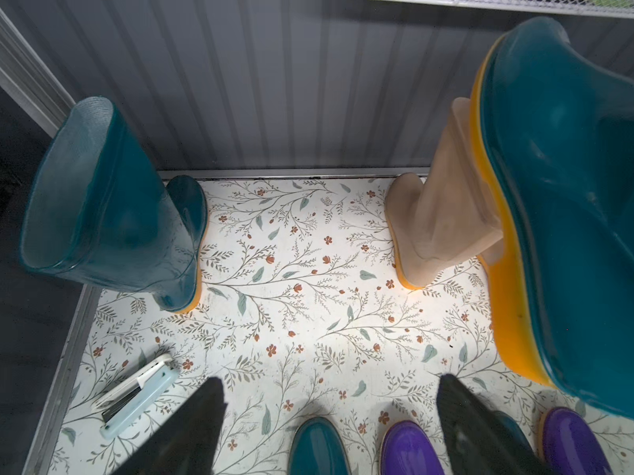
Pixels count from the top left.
Scanning the image column by column from left to right, which do you reach first, the beige boot at pixel (443, 221) or the dark teal rain boot at pixel (317, 454)?
the dark teal rain boot

To tow the dark teal rain boot at pixel (317, 454) farther from the beige boot at pixel (443, 221), which way should the robot drag it, right or left?
left

